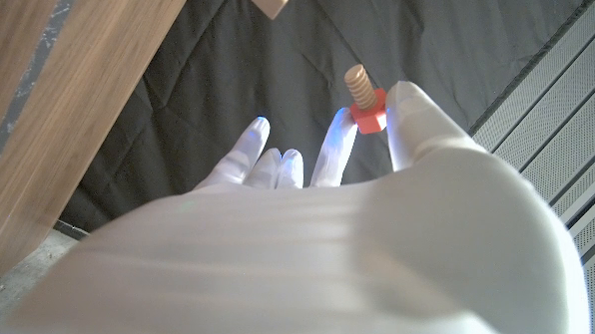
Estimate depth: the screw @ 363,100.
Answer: around 13 centimeters
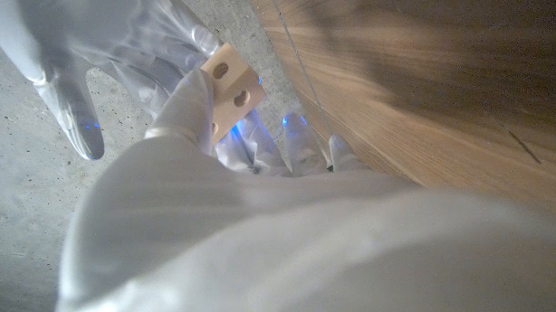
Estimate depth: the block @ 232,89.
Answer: around 13 centimeters
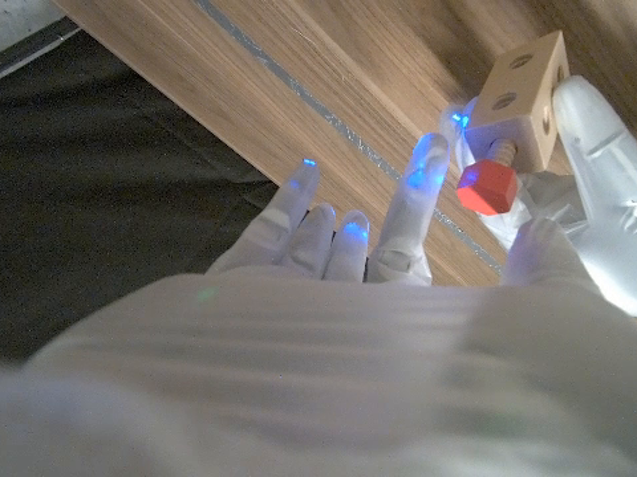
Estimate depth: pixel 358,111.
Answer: around 36 centimeters
